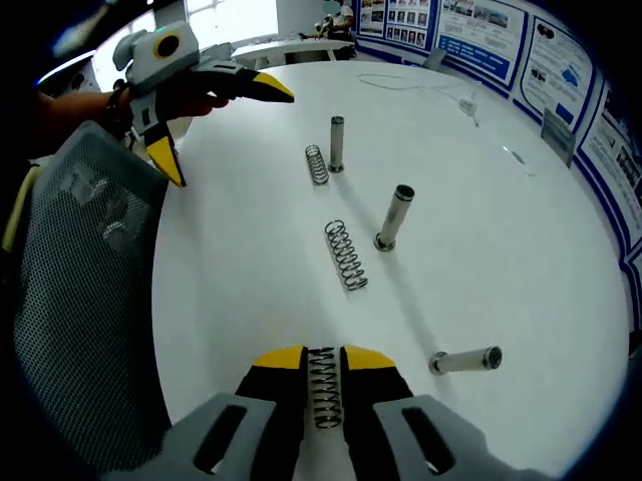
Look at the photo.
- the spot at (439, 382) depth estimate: 107 mm.
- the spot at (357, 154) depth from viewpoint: 220 mm.
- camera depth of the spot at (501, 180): 213 mm.
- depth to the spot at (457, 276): 146 mm.
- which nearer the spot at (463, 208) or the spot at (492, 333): The spot at (492, 333).
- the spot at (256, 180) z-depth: 200 mm.
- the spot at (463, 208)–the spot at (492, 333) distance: 126 mm.
